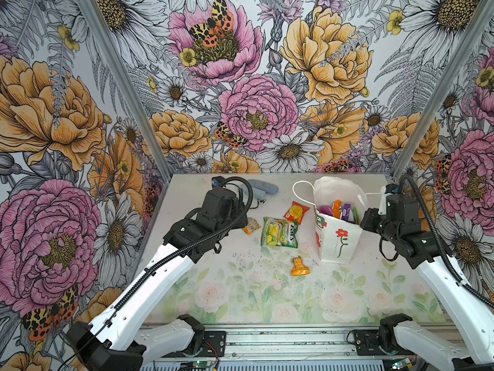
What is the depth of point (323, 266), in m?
0.926
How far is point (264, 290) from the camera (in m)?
0.864
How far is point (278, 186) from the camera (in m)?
1.171
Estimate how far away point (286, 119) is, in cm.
102.9
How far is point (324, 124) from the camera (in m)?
1.055
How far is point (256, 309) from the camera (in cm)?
82.3
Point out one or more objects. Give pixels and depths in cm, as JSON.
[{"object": "purple Fox's candy bag", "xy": [345, 210], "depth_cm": 85.7}, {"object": "small orange snack packet", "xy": [299, 269], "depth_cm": 90.0}]
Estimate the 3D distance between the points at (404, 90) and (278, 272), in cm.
86.8
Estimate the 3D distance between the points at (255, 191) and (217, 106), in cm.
39.3
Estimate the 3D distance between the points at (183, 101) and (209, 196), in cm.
62.8
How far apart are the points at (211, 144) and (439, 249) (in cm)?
96.1
